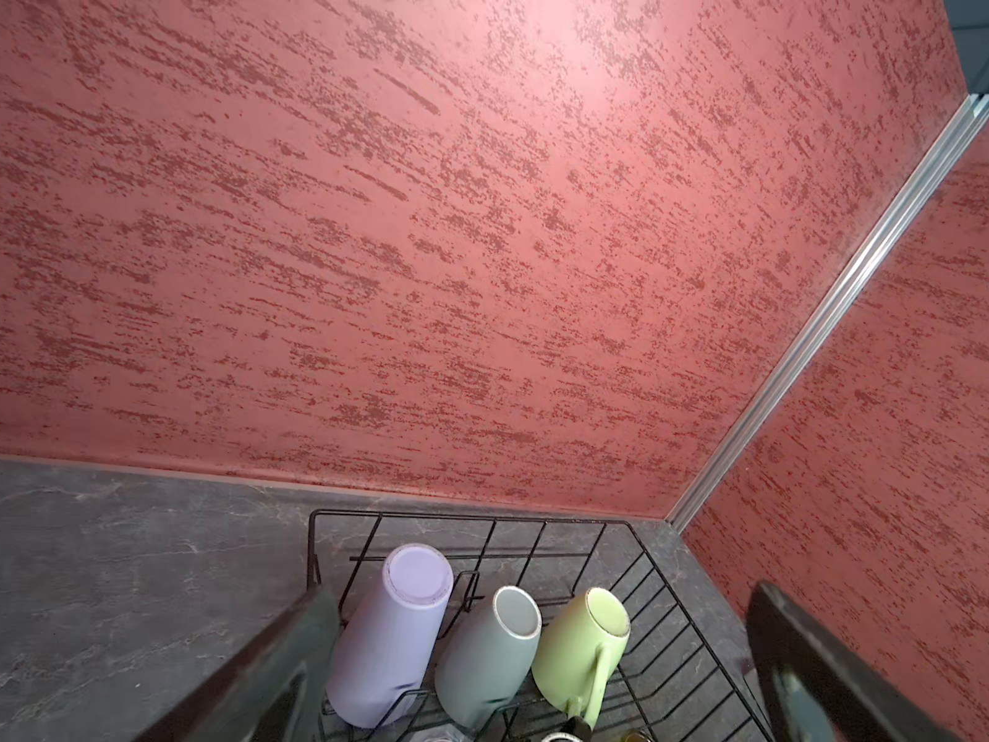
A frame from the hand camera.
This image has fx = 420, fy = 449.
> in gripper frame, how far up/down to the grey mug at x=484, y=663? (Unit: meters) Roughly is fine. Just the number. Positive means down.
+0.30
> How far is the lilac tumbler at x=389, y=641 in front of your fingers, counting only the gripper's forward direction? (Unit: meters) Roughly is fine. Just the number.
0.14
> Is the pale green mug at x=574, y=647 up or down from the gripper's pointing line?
down
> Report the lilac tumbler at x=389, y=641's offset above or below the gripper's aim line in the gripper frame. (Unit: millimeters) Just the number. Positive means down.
+238
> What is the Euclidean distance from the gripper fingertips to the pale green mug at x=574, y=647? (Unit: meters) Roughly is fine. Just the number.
0.41
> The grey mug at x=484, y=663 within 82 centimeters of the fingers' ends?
yes
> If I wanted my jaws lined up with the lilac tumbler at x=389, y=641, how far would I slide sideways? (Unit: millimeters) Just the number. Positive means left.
+119
